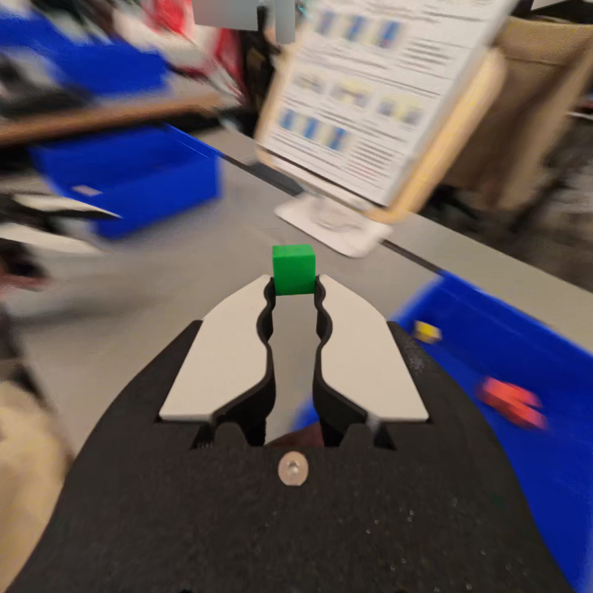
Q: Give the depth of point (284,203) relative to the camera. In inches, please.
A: 24.6 inches
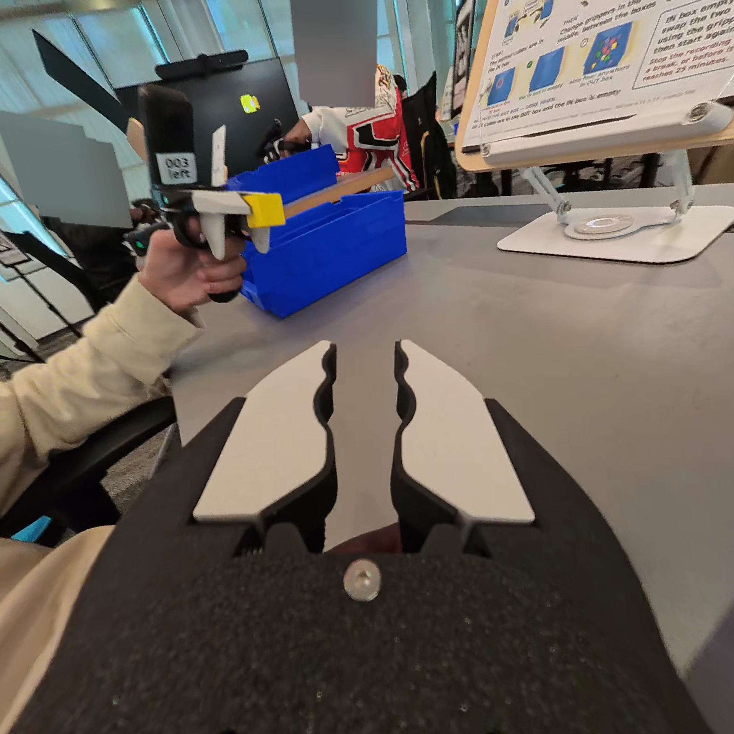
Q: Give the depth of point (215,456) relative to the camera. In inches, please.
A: 2.9 inches
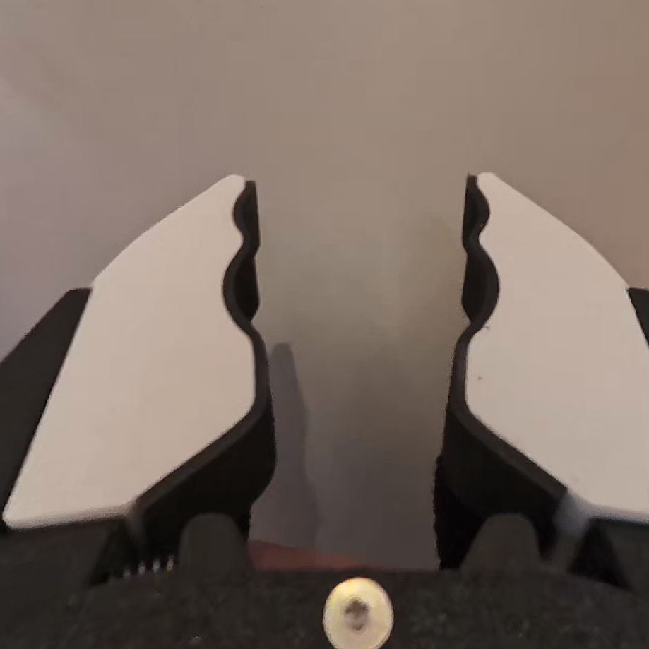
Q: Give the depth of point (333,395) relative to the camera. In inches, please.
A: 6.9 inches
